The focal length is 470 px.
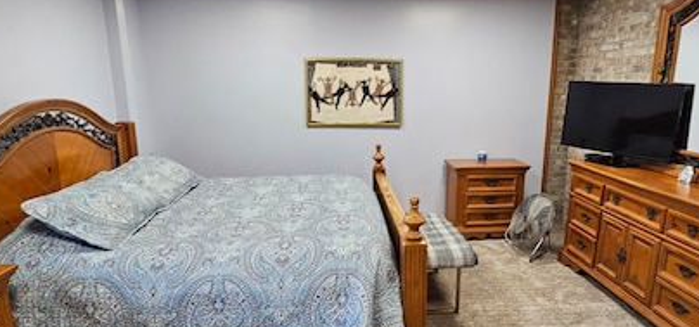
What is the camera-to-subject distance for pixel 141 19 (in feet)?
14.3

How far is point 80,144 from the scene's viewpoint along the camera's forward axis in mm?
3286

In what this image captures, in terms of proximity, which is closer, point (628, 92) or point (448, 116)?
point (628, 92)

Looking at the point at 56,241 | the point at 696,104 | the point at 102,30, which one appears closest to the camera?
the point at 56,241

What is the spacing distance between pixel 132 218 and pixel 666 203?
9.79ft

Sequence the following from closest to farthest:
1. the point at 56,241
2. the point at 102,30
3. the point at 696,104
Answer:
the point at 56,241 < the point at 696,104 < the point at 102,30

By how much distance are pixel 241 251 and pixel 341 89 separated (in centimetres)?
254

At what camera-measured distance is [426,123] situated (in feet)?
15.1

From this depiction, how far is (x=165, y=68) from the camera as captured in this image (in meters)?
4.46

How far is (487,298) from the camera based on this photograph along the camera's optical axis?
3113 mm

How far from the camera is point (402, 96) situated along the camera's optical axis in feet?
14.8

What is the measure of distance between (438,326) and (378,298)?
81 cm

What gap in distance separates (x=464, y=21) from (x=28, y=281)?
3862 millimetres

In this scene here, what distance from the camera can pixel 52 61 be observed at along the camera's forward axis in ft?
10.8

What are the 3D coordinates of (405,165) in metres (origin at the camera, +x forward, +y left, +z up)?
(4.68, -0.58, -0.02)

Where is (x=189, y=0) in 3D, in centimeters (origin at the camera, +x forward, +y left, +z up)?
(435, 138, 142)

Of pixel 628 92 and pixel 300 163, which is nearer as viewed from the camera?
pixel 628 92

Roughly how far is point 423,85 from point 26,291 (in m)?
3.44

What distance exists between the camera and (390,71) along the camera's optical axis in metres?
4.48

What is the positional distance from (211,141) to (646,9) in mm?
3860

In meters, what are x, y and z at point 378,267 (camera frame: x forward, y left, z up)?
(2.19, -0.14, -0.50)

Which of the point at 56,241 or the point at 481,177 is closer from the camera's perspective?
the point at 56,241

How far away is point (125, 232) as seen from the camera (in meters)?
2.51
